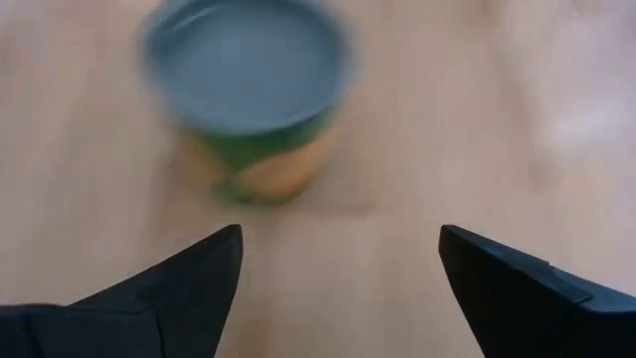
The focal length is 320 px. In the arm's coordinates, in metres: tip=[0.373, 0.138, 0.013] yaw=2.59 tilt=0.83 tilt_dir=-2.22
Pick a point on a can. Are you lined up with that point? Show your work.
Can: at (248, 89)
Where the gripper would land, going straight down: (334, 255)
Error right in the image: about -0.034 m
Error up in the image: about 0.039 m
Image right, in the arm's axes = (cos(yaw), sin(yaw)) = (cos(2.59), sin(2.59)) = (-0.852, 0.524)
Image up, in the arm's axes = (-sin(yaw), cos(yaw)) = (-0.524, -0.852)
Move = error right * image right + error up * image up = -0.034 * (-0.852, 0.524) + 0.039 * (-0.524, -0.852) = (0.009, -0.051) m
Target = tip + move = (0.373, 0.138) + (0.009, -0.051) = (0.382, 0.087) m
Distance to move = sqrt(0.009^2 + (-0.051)^2) = 0.052 m
Lined up (within 0.02 m)? 0.052 >= 0.02, so no
